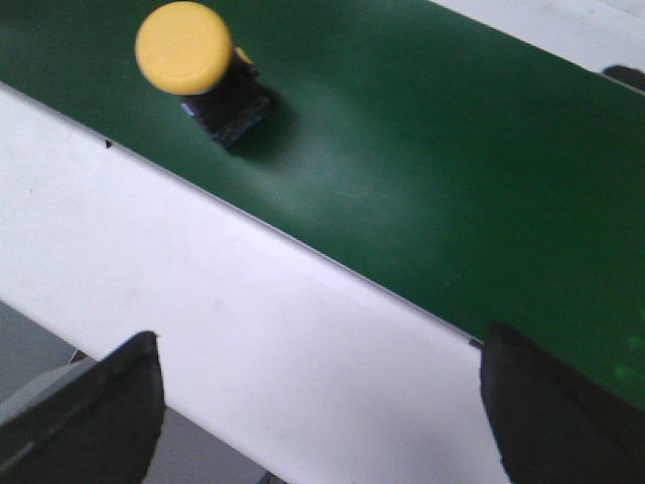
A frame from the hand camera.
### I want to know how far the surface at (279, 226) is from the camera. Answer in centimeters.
26.0cm.

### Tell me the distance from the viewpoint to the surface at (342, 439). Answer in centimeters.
31.0cm.

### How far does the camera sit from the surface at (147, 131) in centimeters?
27.3cm.

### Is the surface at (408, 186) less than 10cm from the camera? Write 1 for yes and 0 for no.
0

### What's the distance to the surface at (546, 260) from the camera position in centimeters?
24.7cm.

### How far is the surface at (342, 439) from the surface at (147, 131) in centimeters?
21.6cm.

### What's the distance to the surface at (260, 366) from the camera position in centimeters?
32.0cm.

